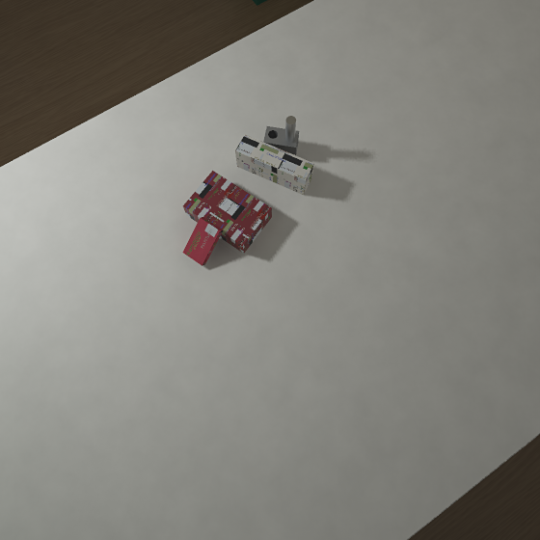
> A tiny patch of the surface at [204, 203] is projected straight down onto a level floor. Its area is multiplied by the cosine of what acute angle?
~0°
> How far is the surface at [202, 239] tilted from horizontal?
~34°
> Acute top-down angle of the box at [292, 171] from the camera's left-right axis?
~26°
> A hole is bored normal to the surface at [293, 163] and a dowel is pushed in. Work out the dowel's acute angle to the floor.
~90°
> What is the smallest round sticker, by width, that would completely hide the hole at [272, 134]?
~18 millimeters
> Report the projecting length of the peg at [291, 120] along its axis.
~55 millimeters
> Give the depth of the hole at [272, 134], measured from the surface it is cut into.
~22 millimeters
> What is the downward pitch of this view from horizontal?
~72°
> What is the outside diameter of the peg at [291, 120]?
~18 millimeters
